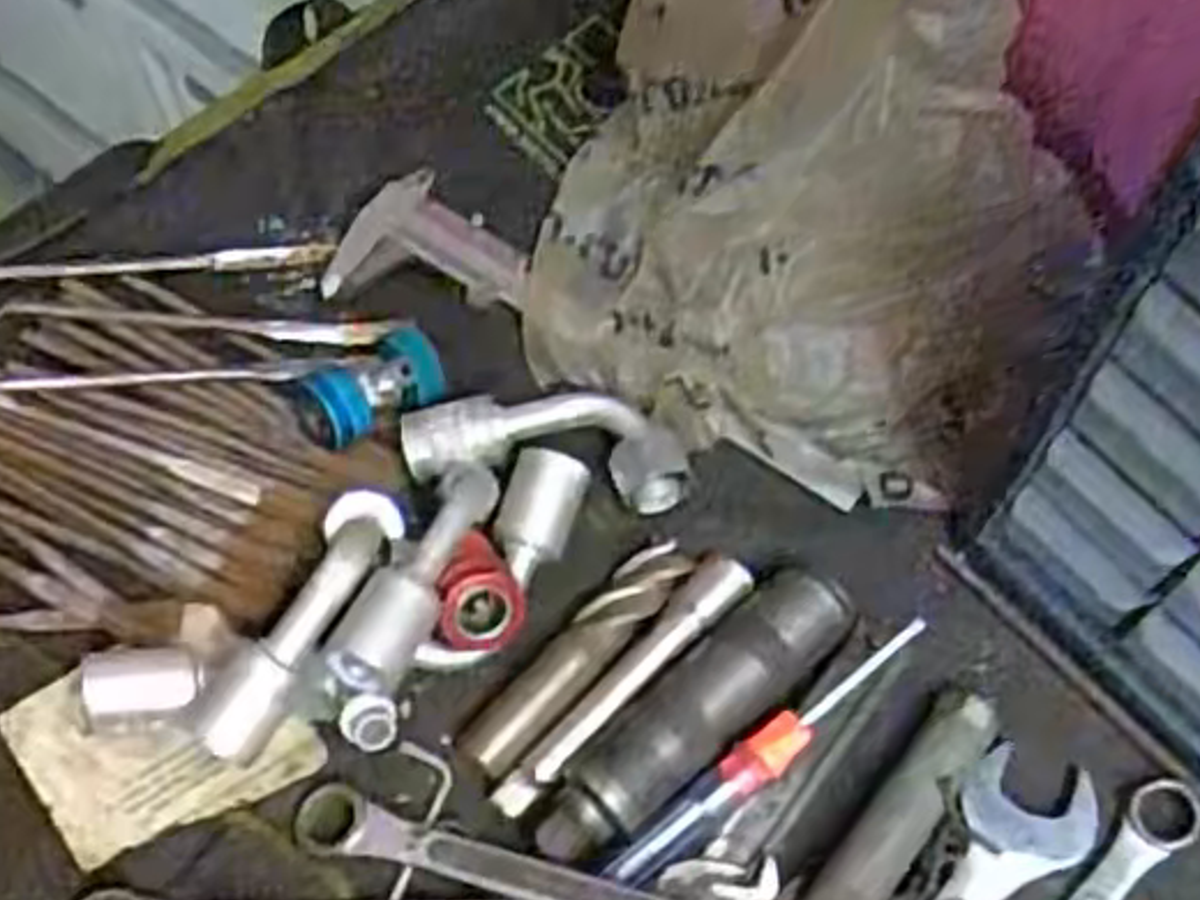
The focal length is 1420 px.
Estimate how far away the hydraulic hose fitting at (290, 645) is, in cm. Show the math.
Edge pixels: (394, 500), (206, 751)
True size ≈ 10.7 cm
Apparent size = √((394 - 206)² + (751 - 500)²) = 314 px
Distance = focal length × true size / apparent size = 1420 × 10.7 / 314 = 48.4 cm
